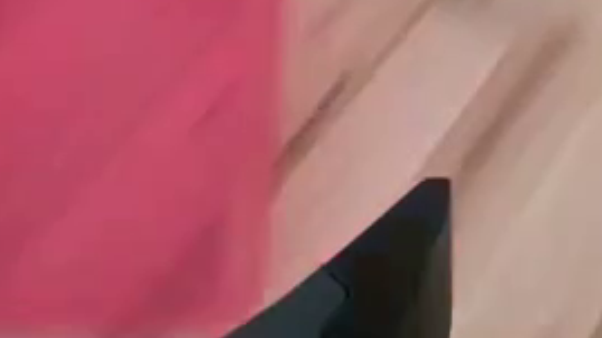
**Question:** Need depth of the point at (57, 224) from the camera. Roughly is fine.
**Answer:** The depth of the point at (57, 224) is 34 centimeters.

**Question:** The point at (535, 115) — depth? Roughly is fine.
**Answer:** The range from the camera to the point at (535, 115) is 30 centimeters.

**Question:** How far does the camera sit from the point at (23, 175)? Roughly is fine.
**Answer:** From the viewpoint of this photo, the point at (23, 175) is 35 centimeters away.

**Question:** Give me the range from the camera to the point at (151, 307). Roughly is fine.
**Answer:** The point at (151, 307) is at a depth of 31 centimeters.

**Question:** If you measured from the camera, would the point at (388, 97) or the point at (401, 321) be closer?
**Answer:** Comparing the point at (388, 97) with the point at (401, 321), the nearer to the camera is the point at (401, 321).

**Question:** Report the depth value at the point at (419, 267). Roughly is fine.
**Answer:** The camera depth at the point at (419, 267) is 8 centimeters.

